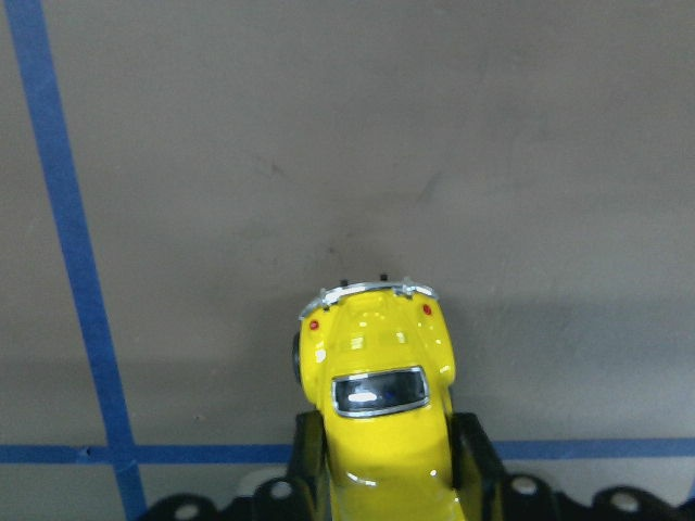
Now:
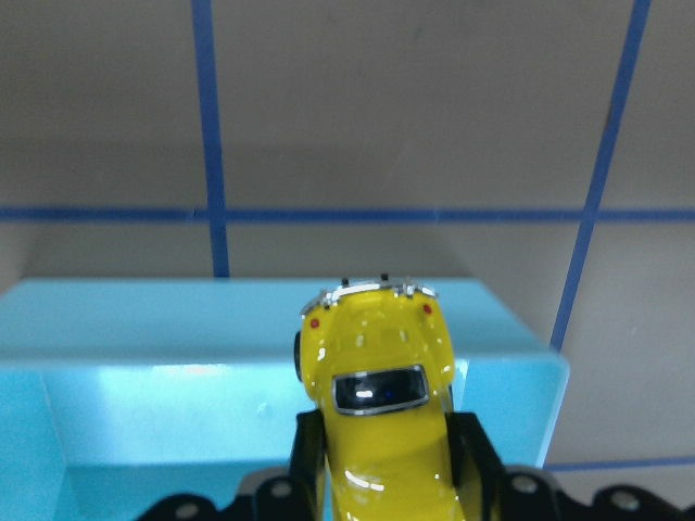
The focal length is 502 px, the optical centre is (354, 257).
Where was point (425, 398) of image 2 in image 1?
moved
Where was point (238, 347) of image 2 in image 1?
out of view
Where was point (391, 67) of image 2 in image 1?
[385, 248]
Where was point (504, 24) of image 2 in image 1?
[581, 176]
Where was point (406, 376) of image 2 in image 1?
moved
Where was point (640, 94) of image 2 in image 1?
out of view
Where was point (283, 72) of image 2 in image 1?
[207, 259]
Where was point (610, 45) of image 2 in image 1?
out of view
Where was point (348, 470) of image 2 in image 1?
moved
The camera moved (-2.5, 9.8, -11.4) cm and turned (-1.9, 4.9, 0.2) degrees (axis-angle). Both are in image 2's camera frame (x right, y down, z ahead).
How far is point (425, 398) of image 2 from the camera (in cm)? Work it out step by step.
Match in image 1: it moved, so can't triangulate
Estimated depth ≈ 14.1 cm
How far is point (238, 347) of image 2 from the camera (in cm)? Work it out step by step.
Match in image 1: out of view, so can't triangulate
Estimated depth ≈ 25.0 cm
